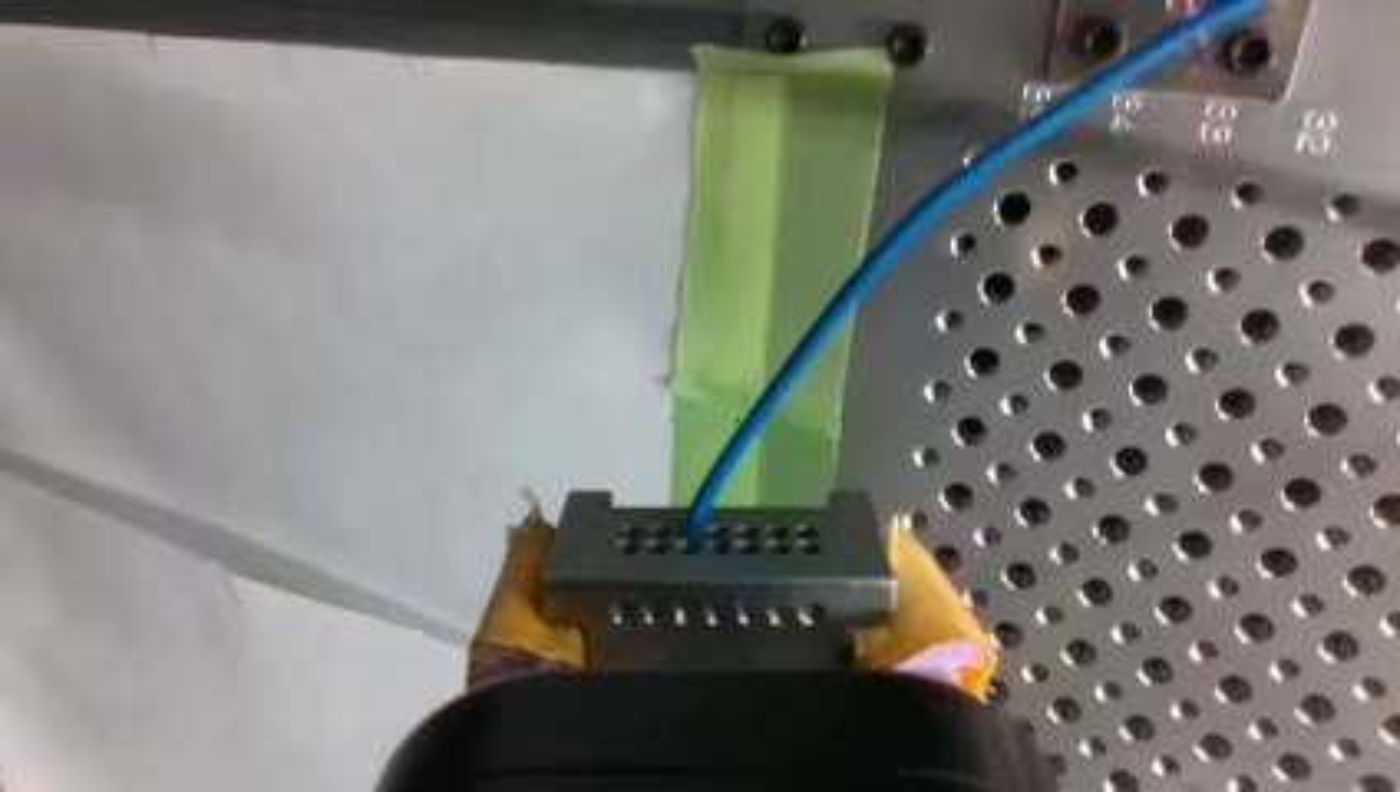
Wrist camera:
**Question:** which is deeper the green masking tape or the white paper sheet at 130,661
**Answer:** The white paper sheet, it's more distant.

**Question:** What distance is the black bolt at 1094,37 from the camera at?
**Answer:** Looks like 22.0 centimeters.

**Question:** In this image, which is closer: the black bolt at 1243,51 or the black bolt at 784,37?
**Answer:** The closer one is the black bolt at 1243,51.

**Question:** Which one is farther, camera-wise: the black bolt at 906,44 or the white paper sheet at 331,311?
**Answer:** The white paper sheet lies farther out.

